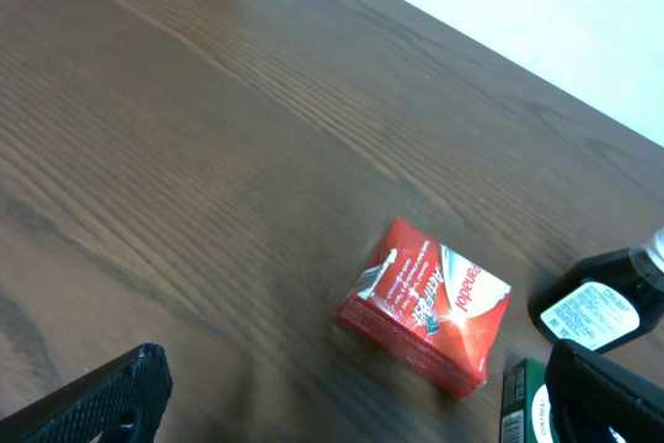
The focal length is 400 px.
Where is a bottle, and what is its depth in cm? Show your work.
Location: (604, 305)
Endpoints: (616, 251), (652, 329)
Apparent span = sqrt((652 - 616)**2 + (329 - 251)**2) = 86 px
Actual span ~ 4.9 cm
Distance from the camera = focal length * actual span / apparent span = 400 * 4.9 / 86 = 22.8 cm
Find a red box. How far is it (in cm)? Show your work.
Location: (426, 303)
Endpoints: (365, 268), (491, 346)
Apparent span = sqrt((491 - 365)**2 + (346 - 268)**2) = 148 px
Actual span ~ 8.1 cm
Distance from the camera = focal length * actual span / apparent span = 400 * 8.1 / 148 = 21.9 cm
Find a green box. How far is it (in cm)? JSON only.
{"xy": [526, 420], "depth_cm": 20.4}
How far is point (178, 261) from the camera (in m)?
0.229
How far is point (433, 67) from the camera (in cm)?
46.9
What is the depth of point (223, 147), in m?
0.293
